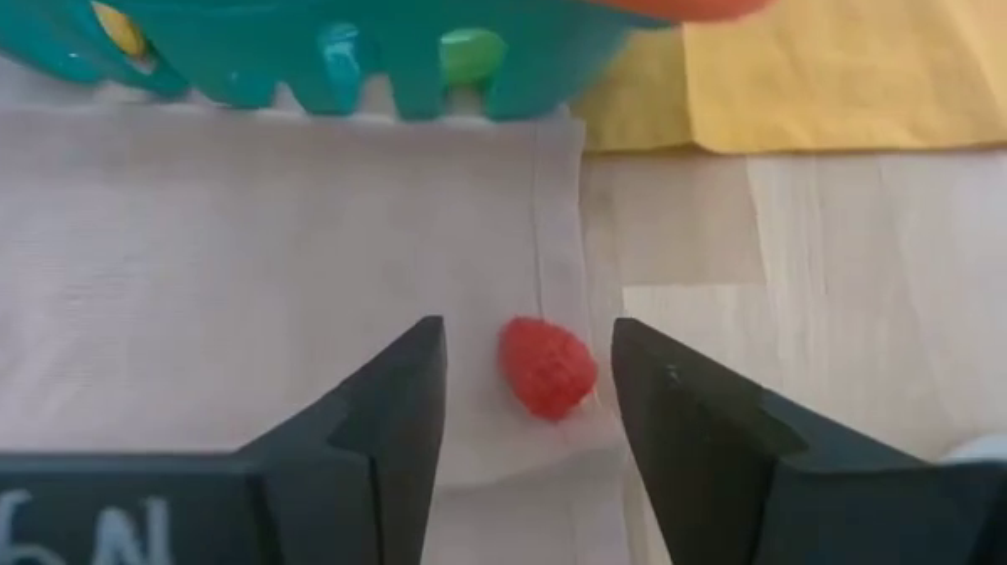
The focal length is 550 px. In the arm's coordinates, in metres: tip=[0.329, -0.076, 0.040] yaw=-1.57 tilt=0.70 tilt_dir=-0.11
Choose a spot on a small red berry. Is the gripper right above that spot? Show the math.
Small red berry: pixel (548, 369)
Where the gripper would land: (489, 383)
Gap right in the image: about 0.014 m
Gap up in the image: about 0.003 m
Image right, in the arm's axes = (cos(yaw), sin(yaw)) = (cos(-1.57), sin(-1.57)) = (0.001, -1.000)
Image up, in the arm's axes = (-sin(yaw), cos(yaw)) = (1.000, 0.001)
Move = gap right * image right + gap up * image up = 0.014 * (0.001, -1.000) + 0.003 * (1.000, 0.001) = (0.003, -0.014) m
Goal = tip + move = (0.329, -0.076) + (0.003, -0.014) = (0.332, -0.090) m
Distance to move = sqrt(0.003^2 + (-0.014)^2) = 0.014 m
Lined up (within 0.02 m)? 0.014 < 0.02, so yes
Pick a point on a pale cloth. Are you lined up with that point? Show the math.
Pale cloth: pixel (185, 263)
Where the gripper would land: (489, 383)
Gap right in the image: about -0.087 m
Gap up in the image: about 0.032 m
Image right, in the arm's axes = (cos(yaw), sin(yaw)) = (cos(-1.57), sin(-1.57)) = (0.001, -1.000)
Image up, in the arm's axes = (-sin(yaw), cos(yaw)) = (1.000, 0.001)
Move = gap right * image right + gap up * image up = -0.087 * (0.001, -1.000) + 0.032 * (1.000, 0.001) = (0.032, 0.087) m
Goal = tip + move = (0.329, -0.076) + (0.032, 0.087) = (0.361, 0.011) m
Distance to move = sqrt(0.032^2 + 0.087^2) = 0.093 m
Lined up (within 0.02 m)? 0.093 >= 0.02, so no
